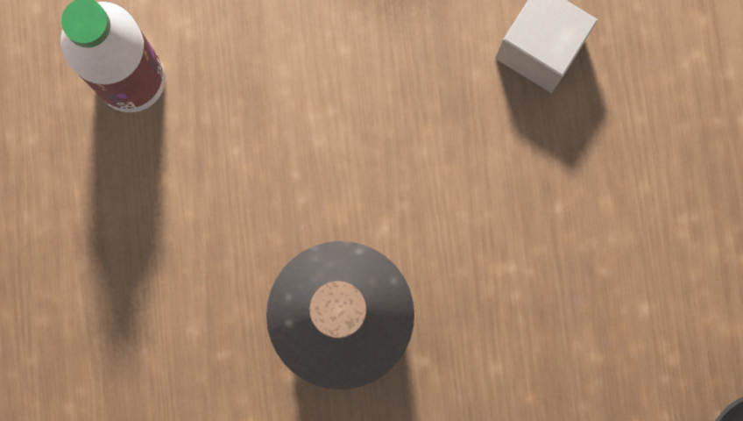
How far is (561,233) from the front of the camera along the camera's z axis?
1.027 meters

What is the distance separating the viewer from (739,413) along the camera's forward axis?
1.002 m

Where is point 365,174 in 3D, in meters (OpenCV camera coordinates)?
(-0.004, -0.028, 1.032)

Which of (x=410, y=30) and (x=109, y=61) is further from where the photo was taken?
(x=410, y=30)

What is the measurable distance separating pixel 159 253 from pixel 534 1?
343 millimetres

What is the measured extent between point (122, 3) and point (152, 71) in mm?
94

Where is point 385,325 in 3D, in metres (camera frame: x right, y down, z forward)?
(0.008, 0.066, 0.755)

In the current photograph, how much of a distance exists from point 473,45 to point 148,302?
0.323 meters

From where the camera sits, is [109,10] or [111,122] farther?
[111,122]

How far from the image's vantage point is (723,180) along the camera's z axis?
1.033 meters

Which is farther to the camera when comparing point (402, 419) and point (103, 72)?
point (402, 419)

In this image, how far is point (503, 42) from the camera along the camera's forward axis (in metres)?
0.988

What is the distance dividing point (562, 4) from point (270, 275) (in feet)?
0.989

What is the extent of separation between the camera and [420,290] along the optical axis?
102.1cm

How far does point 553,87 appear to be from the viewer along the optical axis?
40.17 inches

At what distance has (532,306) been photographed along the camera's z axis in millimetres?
1021

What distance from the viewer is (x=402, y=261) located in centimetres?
102.4
